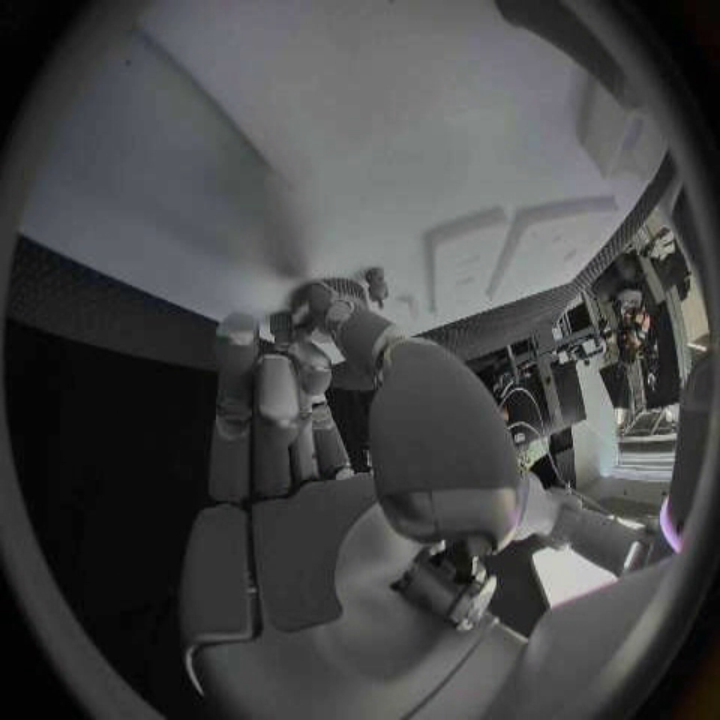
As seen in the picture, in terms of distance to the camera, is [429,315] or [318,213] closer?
[318,213]

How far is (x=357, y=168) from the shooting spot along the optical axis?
65mm

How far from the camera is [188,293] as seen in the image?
105 millimetres

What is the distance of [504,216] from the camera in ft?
0.30

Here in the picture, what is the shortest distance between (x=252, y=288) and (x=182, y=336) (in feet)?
0.33

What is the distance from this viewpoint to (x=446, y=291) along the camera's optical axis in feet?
0.54

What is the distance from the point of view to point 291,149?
5.1 cm

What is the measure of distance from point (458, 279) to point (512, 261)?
0.173 feet

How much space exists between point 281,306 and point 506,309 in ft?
1.00

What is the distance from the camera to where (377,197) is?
3.18 inches

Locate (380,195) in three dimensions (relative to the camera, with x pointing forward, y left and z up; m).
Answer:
(0.080, -0.012, 0.060)

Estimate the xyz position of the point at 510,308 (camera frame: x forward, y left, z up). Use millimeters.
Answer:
(249, -238, 63)

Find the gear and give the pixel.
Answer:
(335, 294)

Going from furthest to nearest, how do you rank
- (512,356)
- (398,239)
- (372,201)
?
1. (512,356)
2. (398,239)
3. (372,201)

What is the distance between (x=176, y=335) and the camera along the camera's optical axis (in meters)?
0.14

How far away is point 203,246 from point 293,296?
0.228 ft

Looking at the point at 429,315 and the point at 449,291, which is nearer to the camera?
the point at 449,291

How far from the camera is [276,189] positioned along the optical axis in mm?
69
